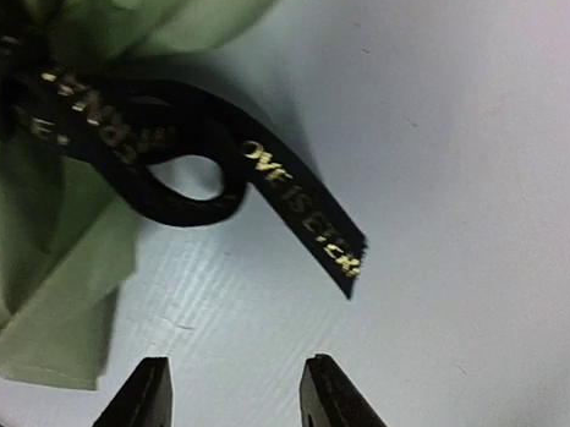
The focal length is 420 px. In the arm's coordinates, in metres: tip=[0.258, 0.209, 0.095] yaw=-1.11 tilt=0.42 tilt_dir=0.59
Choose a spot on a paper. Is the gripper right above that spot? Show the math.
Paper: at (12, 236)
Going straight down, the gripper lands at: (251, 261)
Gap right in the image ≈ -0.093 m
Gap up in the image ≈ 0.020 m
Image right, in the arm's axes = (cos(yaw), sin(yaw)) = (cos(-1.11), sin(-1.11)) = (0.445, -0.896)
Image up, in the arm's axes = (-sin(yaw), cos(yaw)) = (0.896, 0.445)
Move = gap right × image right + gap up × image up = -0.093 × (0.445, -0.896) + 0.020 × (0.896, 0.445) = (-0.023, 0.092) m
Goal = tip + move = (0.258, 0.209) + (-0.023, 0.092) = (0.235, 0.301) m
Distance to move = √((-0.023)² + 0.092²) = 0.095 m
Lined up (within 0.02 m)? 0.095 ≥ 0.02, so no
